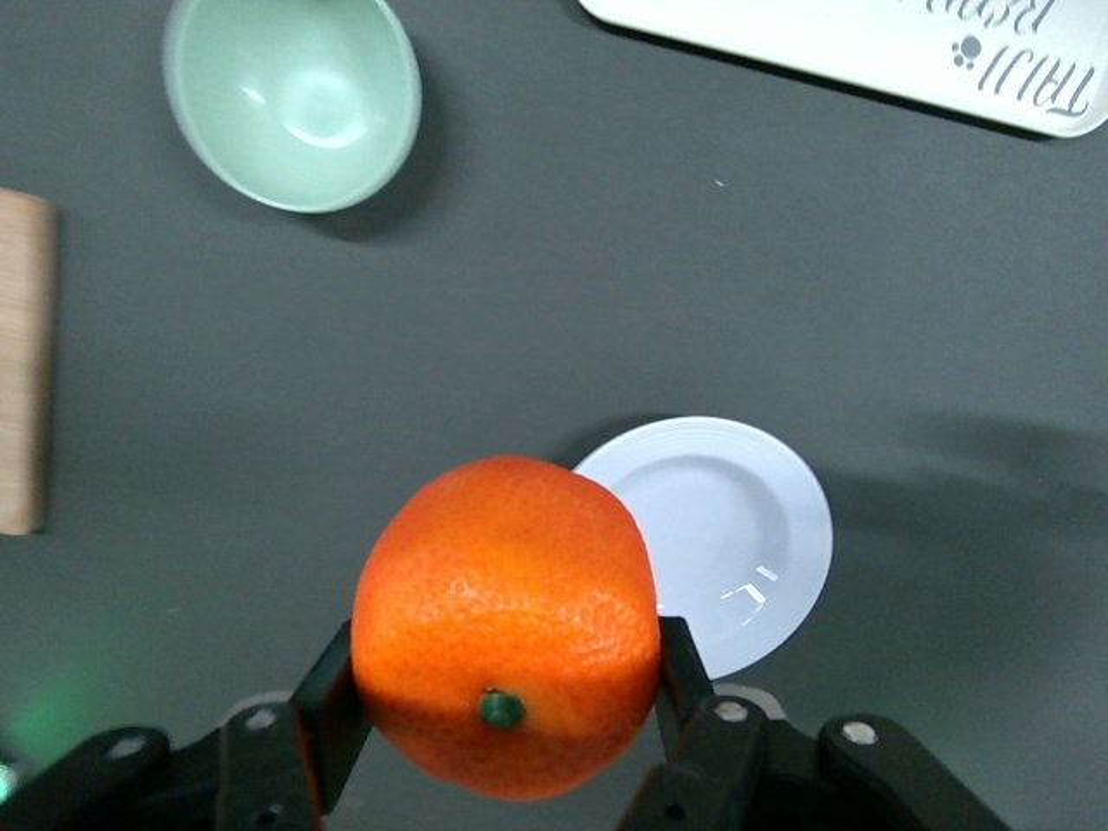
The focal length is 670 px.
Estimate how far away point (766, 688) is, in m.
0.572
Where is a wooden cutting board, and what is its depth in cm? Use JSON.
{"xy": [28, 217], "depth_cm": 42.1}
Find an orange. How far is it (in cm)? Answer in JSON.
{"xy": [506, 641], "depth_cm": 11.9}
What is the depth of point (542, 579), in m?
0.123
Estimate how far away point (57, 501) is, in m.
0.486
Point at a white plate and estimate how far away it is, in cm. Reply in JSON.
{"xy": [729, 509], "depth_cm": 51.3}
